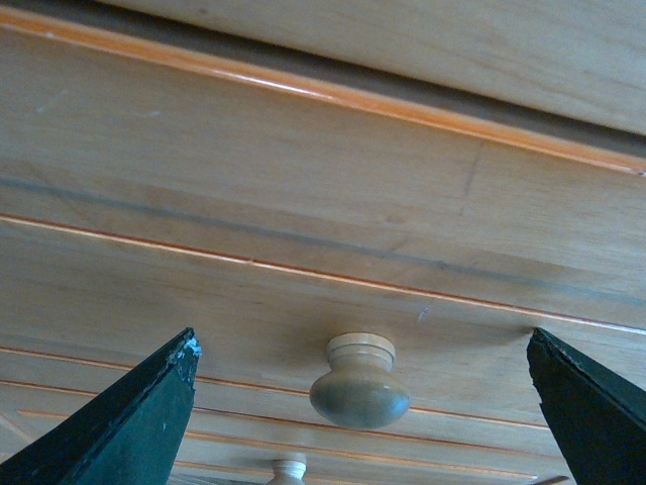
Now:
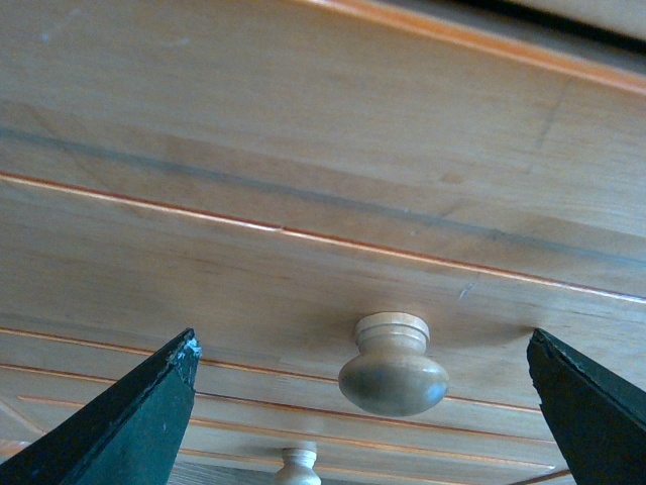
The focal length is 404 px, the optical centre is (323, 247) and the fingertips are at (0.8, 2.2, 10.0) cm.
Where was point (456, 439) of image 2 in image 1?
[438, 450]
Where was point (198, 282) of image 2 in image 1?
[181, 307]
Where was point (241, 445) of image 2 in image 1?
[234, 456]
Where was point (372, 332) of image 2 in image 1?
[341, 351]
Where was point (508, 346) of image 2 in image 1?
[470, 362]
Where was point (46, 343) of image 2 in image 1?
[44, 361]
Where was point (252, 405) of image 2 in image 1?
[241, 418]
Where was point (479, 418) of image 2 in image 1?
[456, 430]
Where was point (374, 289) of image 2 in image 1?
[341, 312]
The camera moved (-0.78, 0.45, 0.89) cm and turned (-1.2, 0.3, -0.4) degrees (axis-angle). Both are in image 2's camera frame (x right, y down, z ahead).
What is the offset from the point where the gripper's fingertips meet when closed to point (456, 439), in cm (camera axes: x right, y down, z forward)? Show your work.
Same point in image 1: (438, 450)
Lens distortion: small
With the camera's turn undone = (438, 450) rotated by (1.2, -0.3, 0.4) degrees = (433, 440)
Disparity in x = 433 − 456 = -23 px
Pixels from centre = 433 − 323 = 110 px
Depth = (focal length × move right − pixels from centre × move ahead) ÷ disparity = (404 × (-0.78) − 110 × 0.89) ÷ (-23) = (-315.12 − 97.9) ÷ (-23) = -413.02 ÷ (-23) = 18.0 cm
Right of the camera = (x − centre x) × depth ÷ focal length = (456 − 323) × 18.0 ÷ 404 = 5.9 cm
Down from the camera = (y − centre y) × depth ÷ focal length = (439 − 247) × 18.0 ÷ 404 = 8.6 cm
Offset = (right, down, depth) − fingertips = (5.9, 8.6, 18.0) − (0.8, 2.2, 10.0) = (5.1, 6.4, 8.0) cm
Is that point where the fingertips would close? no
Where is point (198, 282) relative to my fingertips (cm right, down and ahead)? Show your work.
Same point in image 1: (181, 307)
Lens distortion: small
With the camera's turn undone = (181, 307) rotated by (1.2, -0.3, 0.4) degrees = (179, 297)
Disparity in x = 179 − 198 = -19 px
Pixels from centre = 179 − 323 = -144 px
Depth = (focal length × move right − pixels from centre × move ahead) ÷ disparity = (404 × (-0.78) − (-144) × 0.89) ÷ (-19) = (-315.12 − (-128.16)) ÷ (-19) = -186.96 ÷ (-19) = 9.8 cm
Right of the camera = (x − centre x) × depth ÷ focal length = (198 − 323) × 9.8 ÷ 404 = -3.0 cm
Down from the camera = (y − centre y) × depth ÷ focal length = (282 − 247) × 9.8 ÷ 404 = 0.8 cm
Offset = (right, down, depth) − fingertips = (-3.0, 0.8, 9.8) − (0.8, 2.2, 10.0) = (-3.8, -1.4, -0.2) cm
Is that point where the fingertips would close? maybe
